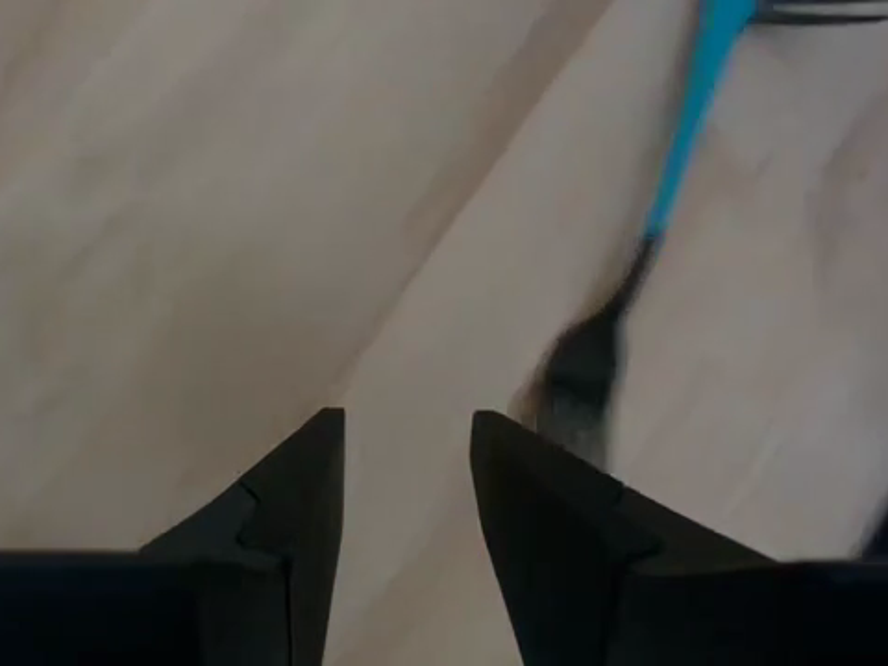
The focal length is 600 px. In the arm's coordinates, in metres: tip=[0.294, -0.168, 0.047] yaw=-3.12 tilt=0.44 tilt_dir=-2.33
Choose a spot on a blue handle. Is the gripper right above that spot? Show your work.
Blue handle: at (715, 37)
Where the gripper would land: (340, 404)
Gap right in the image ≈ 0.113 m
Gap up in the image ≈ 0.106 m
Image right, in the arm's axes = (cos(yaw), sin(yaw)) = (cos(-3.12), sin(-3.12)) = (-1.000, -0.022)
Image up, in the arm's axes = (-sin(yaw), cos(yaw)) = (0.022, -1.000)
Move = gap right × image right + gap up × image up = 0.113 × (-1.000, -0.022) + 0.106 × (0.022, -1.000) = (-0.111, -0.108) m
New position = tip + move = (0.294, -0.168) + (-0.111, -0.108) = (0.183, -0.276) m
Distance to move = √((-0.111)² + (-0.108)²) = 0.155 m
Lined up (within 0.02 m)? 0.155 ≥ 0.02, so no
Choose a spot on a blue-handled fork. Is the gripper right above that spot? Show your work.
Blue-handled fork: at (574, 385)
Where the gripper would land: (340, 404)
Gap right in the image ≈ 0.069 m
Gap up in the image ≈ 0.003 m
Image right, in the arm's axes = (cos(yaw), sin(yaw)) = (cos(-3.12), sin(-3.12)) = (-1.000, -0.022)
Image up, in the arm's axes = (-sin(yaw), cos(yaw)) = (0.022, -1.000)
Move = gap right × image right + gap up × image up = 0.069 × (-1.000, -0.022) + 0.003 × (0.022, -1.000) = (-0.069, -0.005) m
New position = tip + move = (0.294, -0.168) + (-0.069, -0.005) = (0.225, -0.173) m
Distance to move = √((-0.069)² + (-0.005)²) = 0.069 m
Lined up (within 0.02 m)? 0.069 ≥ 0.02, so no
